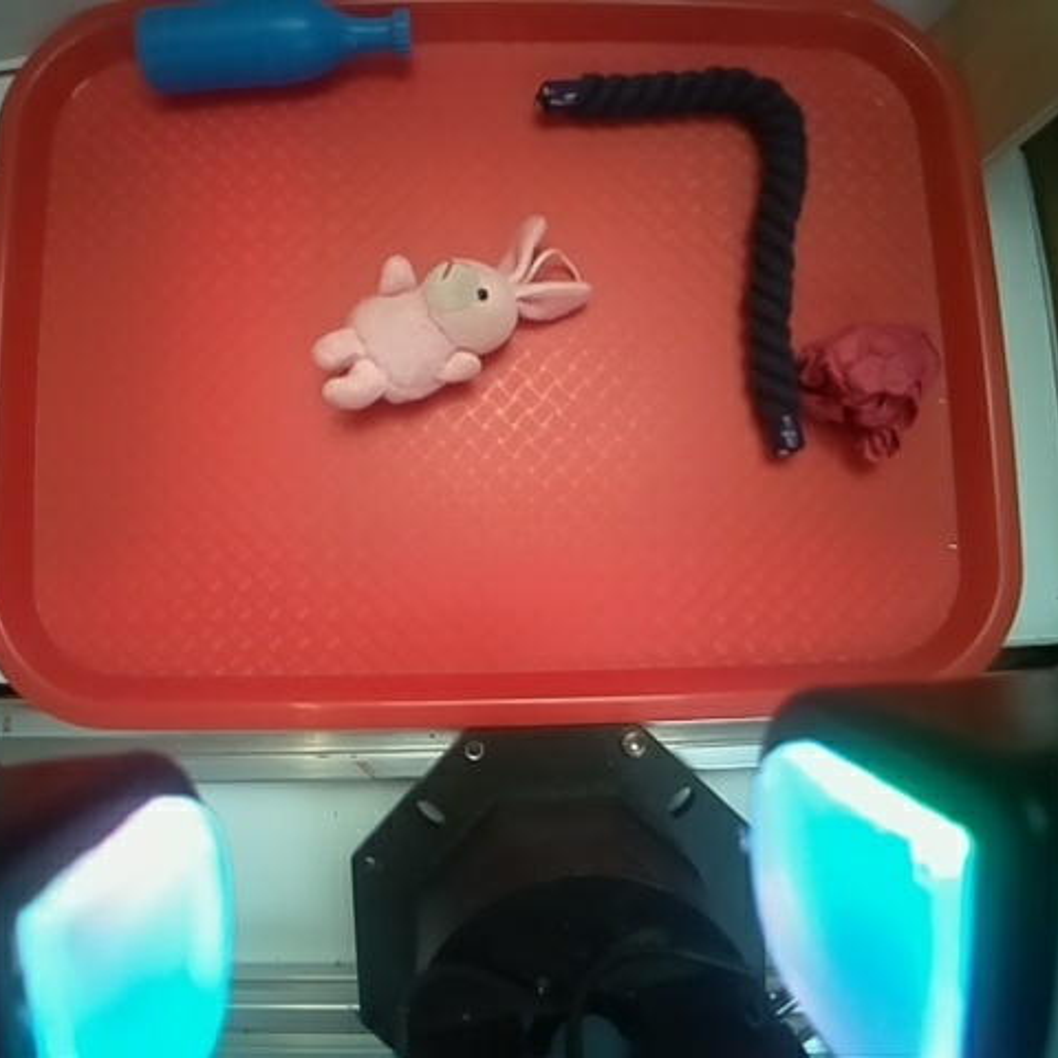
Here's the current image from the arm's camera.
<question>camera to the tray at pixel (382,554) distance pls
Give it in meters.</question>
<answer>About 0.290 m.</answer>
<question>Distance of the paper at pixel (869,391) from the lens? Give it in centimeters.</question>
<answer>I'd say 26.0 cm.</answer>
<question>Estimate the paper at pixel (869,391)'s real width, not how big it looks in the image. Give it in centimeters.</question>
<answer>That'd be about 4.8 cm.</answer>
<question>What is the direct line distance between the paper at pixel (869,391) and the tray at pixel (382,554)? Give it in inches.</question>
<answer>Around 7.6 in.</answer>
